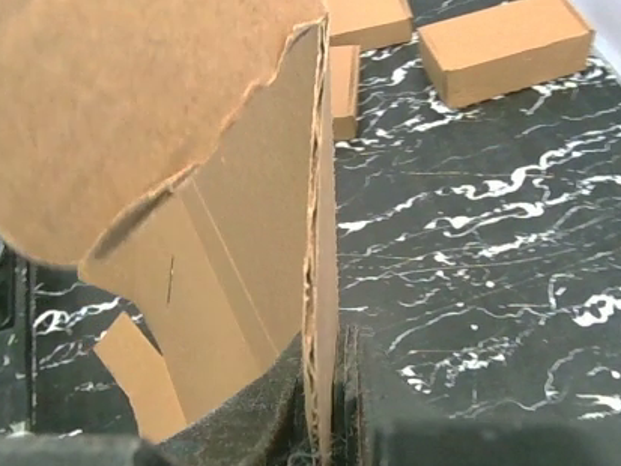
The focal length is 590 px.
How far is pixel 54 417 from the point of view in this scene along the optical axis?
0.56 meters

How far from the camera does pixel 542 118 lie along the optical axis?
2.175 ft

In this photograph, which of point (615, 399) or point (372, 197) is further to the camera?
point (372, 197)

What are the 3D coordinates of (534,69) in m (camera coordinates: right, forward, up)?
(0.262, 0.681, 0.191)

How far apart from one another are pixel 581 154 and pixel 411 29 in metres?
0.29

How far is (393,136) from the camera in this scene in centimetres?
69.0

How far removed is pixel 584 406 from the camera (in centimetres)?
46.3

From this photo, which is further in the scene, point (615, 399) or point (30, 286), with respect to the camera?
point (30, 286)

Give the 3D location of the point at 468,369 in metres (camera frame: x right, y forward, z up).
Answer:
(0.138, 0.503, -0.119)

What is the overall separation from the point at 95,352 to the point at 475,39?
53.6 cm

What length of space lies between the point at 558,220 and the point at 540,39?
0.23m

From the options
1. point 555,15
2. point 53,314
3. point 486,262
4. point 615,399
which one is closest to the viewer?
point 615,399

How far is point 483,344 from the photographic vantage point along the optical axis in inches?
20.21

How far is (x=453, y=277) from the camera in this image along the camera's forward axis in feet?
1.84

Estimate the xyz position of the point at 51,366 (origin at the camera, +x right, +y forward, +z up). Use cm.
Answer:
(-25.1, 59.3, -13.1)

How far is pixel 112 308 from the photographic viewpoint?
0.62m

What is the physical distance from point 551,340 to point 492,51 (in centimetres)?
34.5

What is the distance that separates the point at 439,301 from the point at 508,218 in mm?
120

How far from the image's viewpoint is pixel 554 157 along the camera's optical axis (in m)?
0.63

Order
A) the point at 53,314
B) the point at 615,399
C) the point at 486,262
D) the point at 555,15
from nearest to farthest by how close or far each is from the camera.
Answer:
the point at 615,399 → the point at 486,262 → the point at 53,314 → the point at 555,15

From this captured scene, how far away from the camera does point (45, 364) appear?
0.60m

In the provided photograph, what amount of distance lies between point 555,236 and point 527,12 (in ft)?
0.98

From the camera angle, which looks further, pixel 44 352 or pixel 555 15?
pixel 555 15
